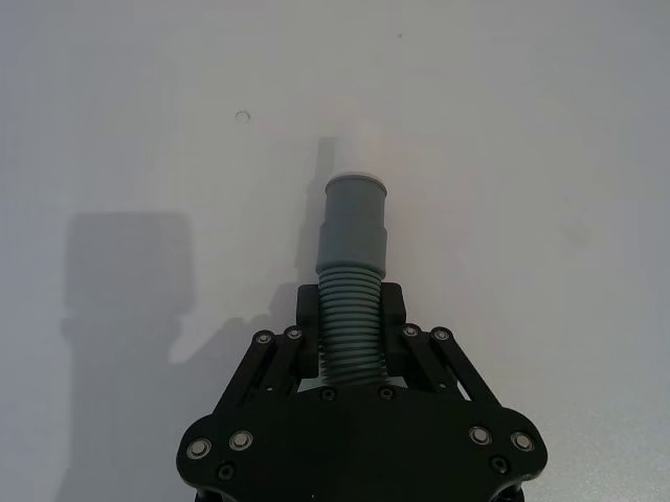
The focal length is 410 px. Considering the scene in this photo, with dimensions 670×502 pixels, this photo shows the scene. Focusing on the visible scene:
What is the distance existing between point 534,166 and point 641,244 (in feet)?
0.192

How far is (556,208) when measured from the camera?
0.624ft

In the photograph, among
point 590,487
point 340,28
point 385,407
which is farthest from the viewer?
point 340,28

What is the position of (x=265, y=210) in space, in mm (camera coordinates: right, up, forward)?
(-32, 20, 194)

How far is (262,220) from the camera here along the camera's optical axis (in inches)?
7.59

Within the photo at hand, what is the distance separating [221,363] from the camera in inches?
6.92

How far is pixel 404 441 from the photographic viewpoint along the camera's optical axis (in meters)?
0.093

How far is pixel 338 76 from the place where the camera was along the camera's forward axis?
208mm

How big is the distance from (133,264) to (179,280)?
23 millimetres

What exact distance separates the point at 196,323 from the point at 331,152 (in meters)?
0.102

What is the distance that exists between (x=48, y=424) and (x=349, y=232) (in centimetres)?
14.6

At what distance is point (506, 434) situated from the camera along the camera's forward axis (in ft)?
0.311

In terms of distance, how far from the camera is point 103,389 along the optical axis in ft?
0.562

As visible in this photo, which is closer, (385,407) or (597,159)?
(385,407)

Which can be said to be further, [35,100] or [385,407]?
[35,100]

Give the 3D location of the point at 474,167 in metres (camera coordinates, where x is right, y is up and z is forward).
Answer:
(0.067, 0.040, 0.195)

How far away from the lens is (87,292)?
182 mm

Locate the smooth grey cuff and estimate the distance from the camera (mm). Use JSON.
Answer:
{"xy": [355, 214], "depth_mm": 168}
